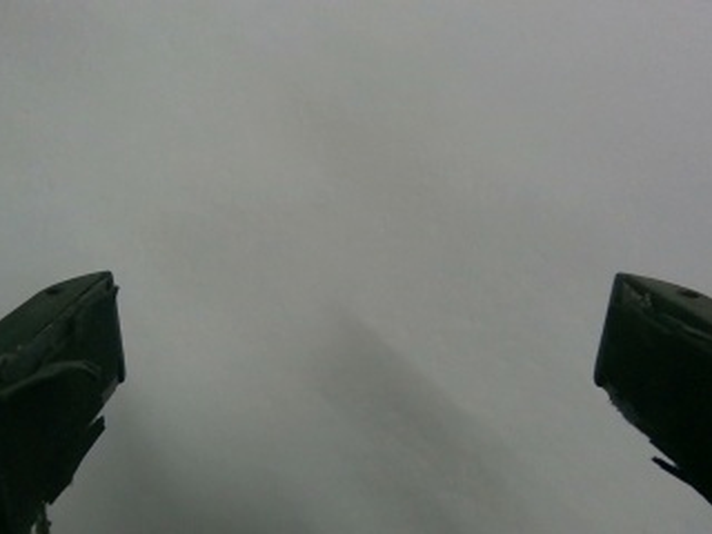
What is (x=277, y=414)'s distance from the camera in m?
0.151

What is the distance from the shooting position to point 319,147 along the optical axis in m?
0.183

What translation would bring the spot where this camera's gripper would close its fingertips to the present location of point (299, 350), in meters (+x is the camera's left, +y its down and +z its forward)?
(0.017, 0.021, 0.046)

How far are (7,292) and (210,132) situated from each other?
91mm

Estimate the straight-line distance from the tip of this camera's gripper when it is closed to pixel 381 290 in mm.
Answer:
56

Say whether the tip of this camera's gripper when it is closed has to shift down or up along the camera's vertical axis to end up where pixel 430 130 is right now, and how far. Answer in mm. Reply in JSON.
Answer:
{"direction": "up", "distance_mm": 60}

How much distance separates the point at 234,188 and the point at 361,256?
0.053 meters

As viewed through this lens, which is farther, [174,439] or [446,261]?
[446,261]

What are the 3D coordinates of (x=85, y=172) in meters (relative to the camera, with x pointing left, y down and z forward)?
(0.100, -0.035, 0.170)

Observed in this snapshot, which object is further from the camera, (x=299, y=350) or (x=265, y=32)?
(x=265, y=32)

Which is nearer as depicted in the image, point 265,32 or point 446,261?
point 446,261

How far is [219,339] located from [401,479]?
0.072m

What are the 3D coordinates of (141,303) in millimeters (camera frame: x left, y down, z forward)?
(73, 12, 157)

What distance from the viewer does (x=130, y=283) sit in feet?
0.521

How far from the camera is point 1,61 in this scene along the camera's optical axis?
7.16 inches

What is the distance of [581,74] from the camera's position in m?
0.208

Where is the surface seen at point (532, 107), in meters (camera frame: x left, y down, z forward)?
(-0.070, -0.064, 0.200)

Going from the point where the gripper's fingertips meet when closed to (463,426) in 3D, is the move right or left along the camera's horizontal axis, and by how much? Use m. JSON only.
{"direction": "right", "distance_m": 0.036}

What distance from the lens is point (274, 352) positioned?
0.516 feet

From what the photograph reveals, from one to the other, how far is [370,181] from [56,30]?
0.479 ft

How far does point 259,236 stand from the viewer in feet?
0.556

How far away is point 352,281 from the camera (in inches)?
6.61

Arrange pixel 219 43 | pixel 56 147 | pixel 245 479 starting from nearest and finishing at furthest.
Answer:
1. pixel 245 479
2. pixel 56 147
3. pixel 219 43

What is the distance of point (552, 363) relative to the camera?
0.545ft

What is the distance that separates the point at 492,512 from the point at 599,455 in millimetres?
39

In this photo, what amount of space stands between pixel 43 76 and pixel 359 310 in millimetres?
156

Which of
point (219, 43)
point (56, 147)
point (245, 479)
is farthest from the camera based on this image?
point (219, 43)
